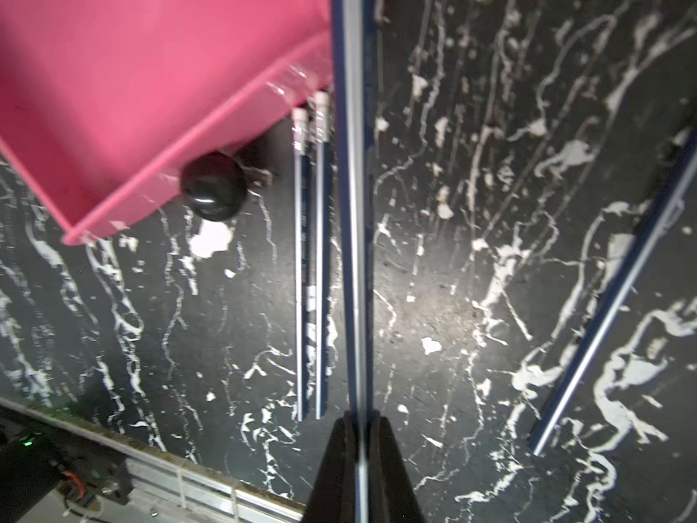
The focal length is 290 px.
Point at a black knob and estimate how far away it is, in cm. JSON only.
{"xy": [212, 180], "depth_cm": 13.1}
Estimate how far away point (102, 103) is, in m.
0.157
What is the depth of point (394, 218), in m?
0.151
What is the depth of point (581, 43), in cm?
11.1
